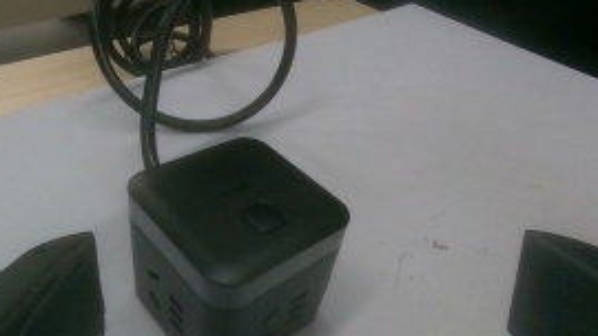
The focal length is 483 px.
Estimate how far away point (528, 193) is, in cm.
29.0
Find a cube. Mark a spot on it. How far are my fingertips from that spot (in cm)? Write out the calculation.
Where the fingertips would meet: pixel (300, 255), depth ≈ 11.4 cm
Cube: pixel (237, 250), depth ≈ 14.5 cm
Forward = object depth − fingertip depth = 14.5 − 11.4 = 3.1 cm
Right of the fingertips ≈ -1.6 cm
Down from the fingertips ≈ 0.1 cm
Total distance = √(forward² + right² + down²) = √(3.1² + (-1.6)² + 0.1²) = 3.5 cm
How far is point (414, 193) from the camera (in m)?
0.275
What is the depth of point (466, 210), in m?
0.269
